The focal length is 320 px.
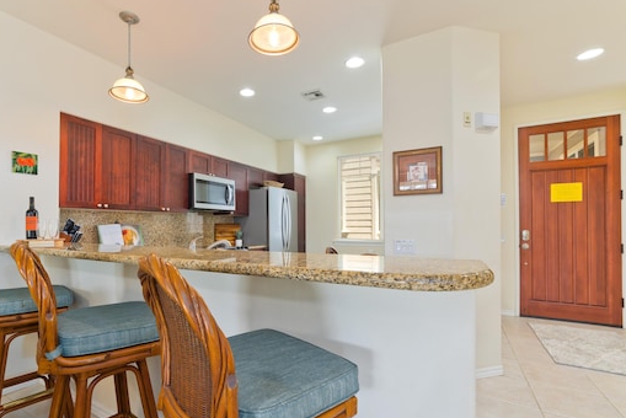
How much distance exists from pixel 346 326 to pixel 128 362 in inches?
32.4

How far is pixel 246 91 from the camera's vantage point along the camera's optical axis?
3779 mm

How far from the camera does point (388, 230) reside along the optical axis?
9.65ft

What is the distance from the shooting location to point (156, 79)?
337 centimetres

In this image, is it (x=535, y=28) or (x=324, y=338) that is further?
(x=535, y=28)

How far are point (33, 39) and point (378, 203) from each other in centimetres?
478

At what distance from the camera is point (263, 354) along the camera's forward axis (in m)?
0.89

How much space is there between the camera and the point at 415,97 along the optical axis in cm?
289

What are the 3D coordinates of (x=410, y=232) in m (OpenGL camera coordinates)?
(0.81, -0.21, -2.86)

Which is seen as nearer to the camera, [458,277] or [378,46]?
[458,277]

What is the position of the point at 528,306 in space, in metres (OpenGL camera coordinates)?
(2.74, -1.27, -4.41)

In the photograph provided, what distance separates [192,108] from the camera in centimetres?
395

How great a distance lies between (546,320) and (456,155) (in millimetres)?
2951

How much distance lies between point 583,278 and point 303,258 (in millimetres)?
4534

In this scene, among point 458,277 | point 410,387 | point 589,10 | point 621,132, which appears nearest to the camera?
point 458,277

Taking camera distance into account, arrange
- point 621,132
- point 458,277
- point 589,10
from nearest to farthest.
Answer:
point 458,277 → point 589,10 → point 621,132

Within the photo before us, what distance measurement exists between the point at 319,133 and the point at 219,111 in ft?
5.66

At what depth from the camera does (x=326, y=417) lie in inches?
30.5

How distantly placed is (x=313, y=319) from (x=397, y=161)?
80.2 inches

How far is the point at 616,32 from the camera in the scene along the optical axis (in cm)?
298

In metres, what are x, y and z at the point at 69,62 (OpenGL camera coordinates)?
(-2.06, 1.24, -2.62)

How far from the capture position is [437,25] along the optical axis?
275 centimetres

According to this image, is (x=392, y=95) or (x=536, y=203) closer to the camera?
(x=392, y=95)
